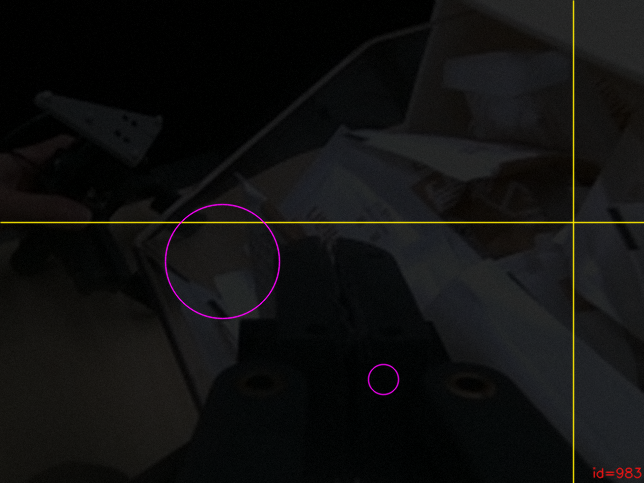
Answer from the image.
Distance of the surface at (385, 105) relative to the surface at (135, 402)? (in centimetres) 26.6
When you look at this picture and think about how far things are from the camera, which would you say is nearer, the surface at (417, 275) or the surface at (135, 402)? surface at (417, 275)
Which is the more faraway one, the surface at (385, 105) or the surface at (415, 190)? surface at (385, 105)
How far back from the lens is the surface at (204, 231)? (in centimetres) 18.2
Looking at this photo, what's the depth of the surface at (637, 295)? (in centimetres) 12.4
